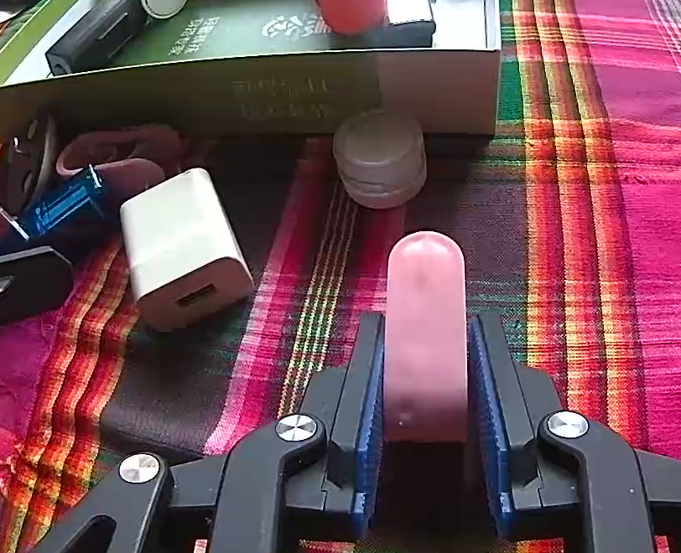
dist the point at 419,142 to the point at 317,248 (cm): 4.4
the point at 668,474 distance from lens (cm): 6.7
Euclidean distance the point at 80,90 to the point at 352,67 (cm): 11.3
